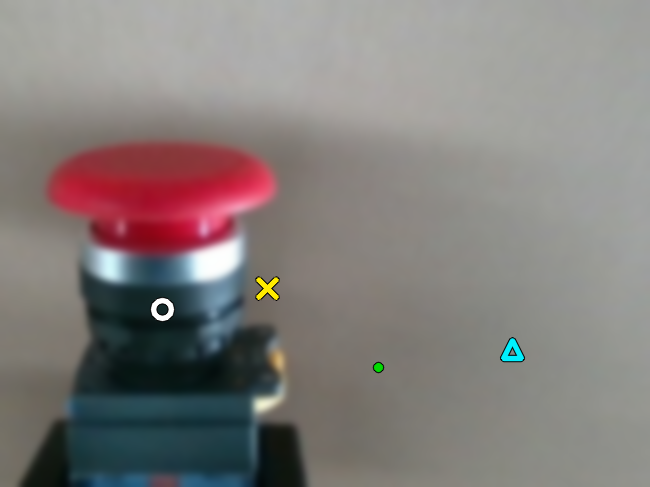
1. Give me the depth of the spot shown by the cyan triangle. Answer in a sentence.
From the lens, the spot shown by the cyan triangle is about 22.9cm away.
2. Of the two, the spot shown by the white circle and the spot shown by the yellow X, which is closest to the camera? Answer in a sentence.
Measured from the camera, the closer of the spot shown by the white circle and the spot shown by the yellow X is the spot shown by the white circle.
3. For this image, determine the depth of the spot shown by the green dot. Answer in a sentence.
From where the picture was taken, the spot shown by the green dot is about 22.4cm away.
